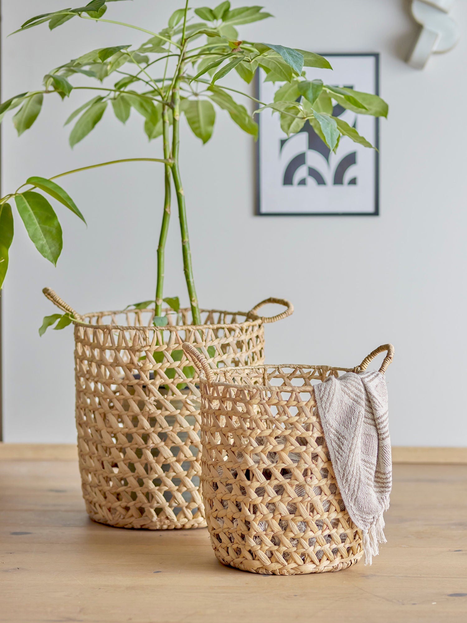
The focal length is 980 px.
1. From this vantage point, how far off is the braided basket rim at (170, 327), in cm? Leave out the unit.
185.5
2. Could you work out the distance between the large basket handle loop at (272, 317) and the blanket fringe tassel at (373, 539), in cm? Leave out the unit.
53.2
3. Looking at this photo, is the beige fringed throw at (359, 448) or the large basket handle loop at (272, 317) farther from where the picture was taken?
large basket handle loop
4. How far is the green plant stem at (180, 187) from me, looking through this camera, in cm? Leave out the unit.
195.7
